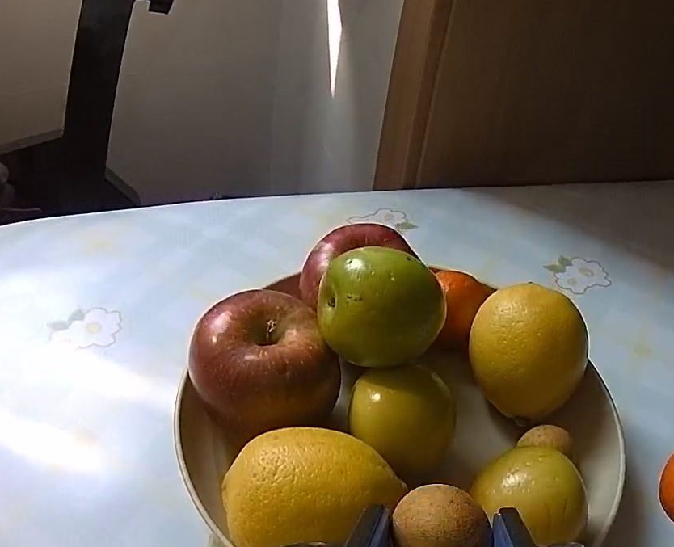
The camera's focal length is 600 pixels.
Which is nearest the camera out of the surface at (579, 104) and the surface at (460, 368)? The surface at (460, 368)
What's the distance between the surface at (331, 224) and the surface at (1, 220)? 13.4 inches
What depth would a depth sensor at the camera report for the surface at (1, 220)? 20.4 inches
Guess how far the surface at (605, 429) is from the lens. 9.9 inches
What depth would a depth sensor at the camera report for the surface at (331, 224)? 16.0 inches
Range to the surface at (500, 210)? 17.3 inches
